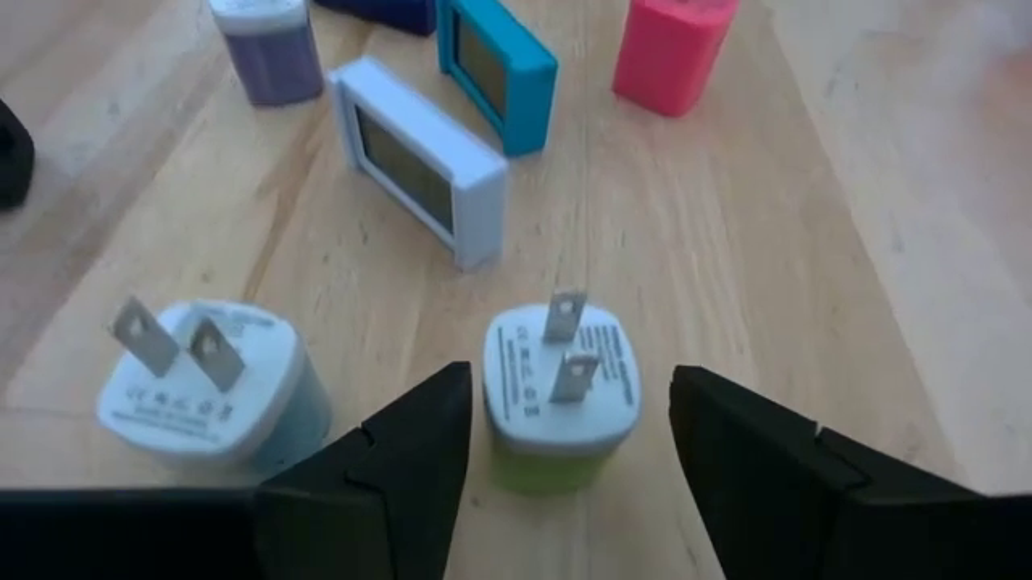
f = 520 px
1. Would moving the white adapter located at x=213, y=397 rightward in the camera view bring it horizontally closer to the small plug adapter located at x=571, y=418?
Yes
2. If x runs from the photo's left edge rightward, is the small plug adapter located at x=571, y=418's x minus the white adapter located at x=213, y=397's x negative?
No
